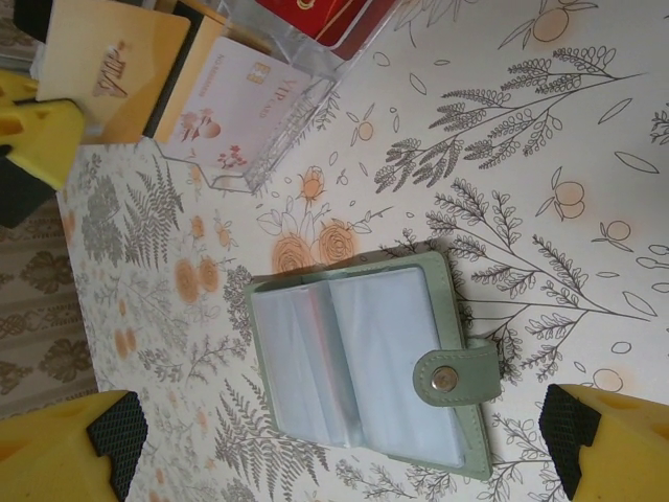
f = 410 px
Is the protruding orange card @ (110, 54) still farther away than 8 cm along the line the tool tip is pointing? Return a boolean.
true

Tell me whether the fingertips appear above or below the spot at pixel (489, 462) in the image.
The fingertips appear above the spot at pixel (489, 462) in the image.

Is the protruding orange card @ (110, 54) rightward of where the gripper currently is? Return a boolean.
false

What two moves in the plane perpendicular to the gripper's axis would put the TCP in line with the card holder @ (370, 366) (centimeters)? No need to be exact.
It's 2 cm right and 7 cm down in the gripper's frame.

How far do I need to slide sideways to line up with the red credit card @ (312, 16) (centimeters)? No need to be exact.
Approximately 1 cm left.

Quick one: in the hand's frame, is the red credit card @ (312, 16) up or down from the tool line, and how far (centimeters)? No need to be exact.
Shift 9 cm up.

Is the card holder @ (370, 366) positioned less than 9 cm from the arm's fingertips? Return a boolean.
false

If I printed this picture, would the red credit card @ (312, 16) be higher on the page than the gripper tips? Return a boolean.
True.

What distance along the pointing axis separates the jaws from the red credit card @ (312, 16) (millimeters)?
143 mm more.

